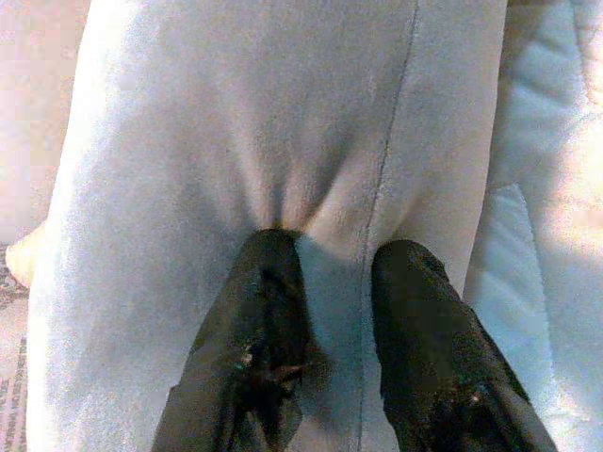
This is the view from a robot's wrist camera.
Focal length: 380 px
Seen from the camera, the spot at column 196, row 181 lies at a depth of 9.3 centimetres.
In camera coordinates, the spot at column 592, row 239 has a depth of 12.5 centimetres.
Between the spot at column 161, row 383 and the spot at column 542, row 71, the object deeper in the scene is the spot at column 542, row 71.
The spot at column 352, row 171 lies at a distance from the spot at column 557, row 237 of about 9.2 centimetres.
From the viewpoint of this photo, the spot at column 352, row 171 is 8.5 centimetres away.
